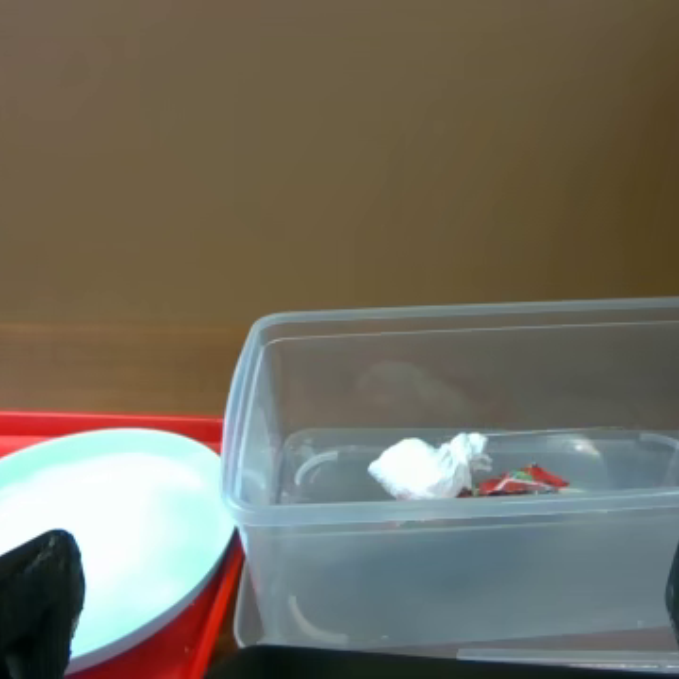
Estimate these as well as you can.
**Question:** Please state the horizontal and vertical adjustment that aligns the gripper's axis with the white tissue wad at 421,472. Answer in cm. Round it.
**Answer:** Aligning the claw with the white tissue wad at 421,472 in the end effector's frame takes 3 centimetres to the right and 15 centimetres down.

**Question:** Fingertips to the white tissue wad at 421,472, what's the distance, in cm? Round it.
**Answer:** Around 27 centimetres to the white tissue wad at 421,472.

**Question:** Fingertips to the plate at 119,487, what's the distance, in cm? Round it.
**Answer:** Around 34 centimetres to the plate at 119,487.

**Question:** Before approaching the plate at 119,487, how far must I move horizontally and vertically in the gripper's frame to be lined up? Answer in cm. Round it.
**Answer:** The in-plane displacement from the gripper axis to the plate at 119,487 amounts to 16 centimetres to the left and 18 centimetres down.

